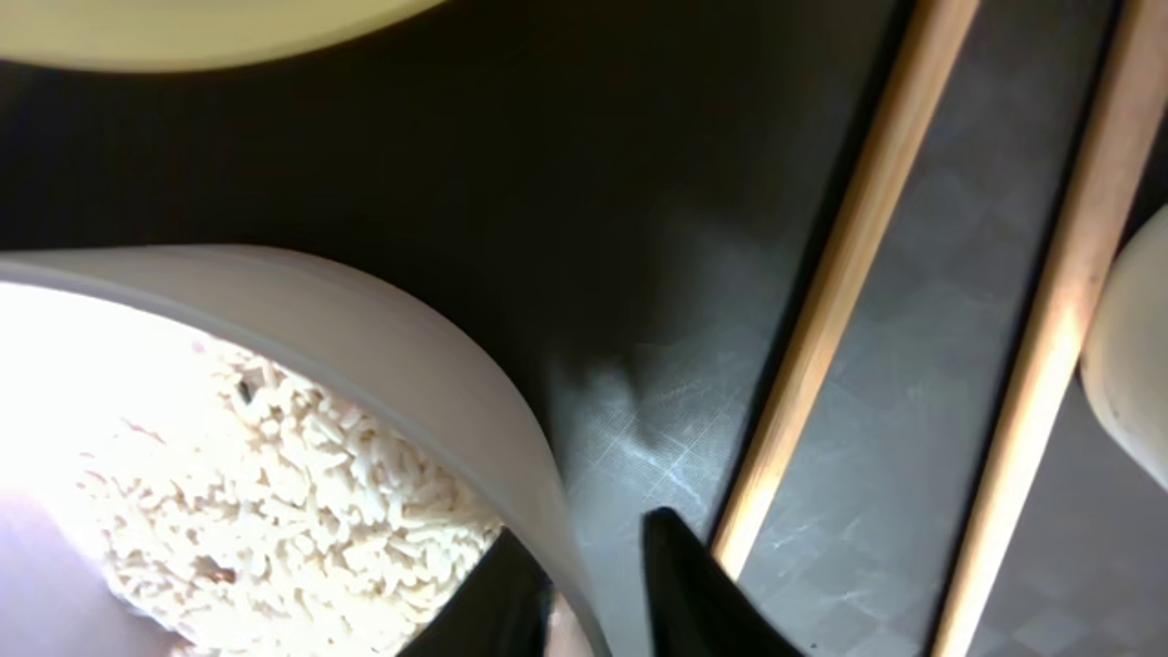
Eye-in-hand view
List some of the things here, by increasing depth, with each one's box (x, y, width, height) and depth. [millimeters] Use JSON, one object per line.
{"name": "white round object", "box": [0, 246, 608, 411], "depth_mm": 75}
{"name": "wooden stick", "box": [712, 0, 266, 579], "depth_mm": 81}
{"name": "wooden stick", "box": [933, 0, 235, 657], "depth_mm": 84}
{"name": "white rice", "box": [78, 338, 422, 319], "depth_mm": 102}

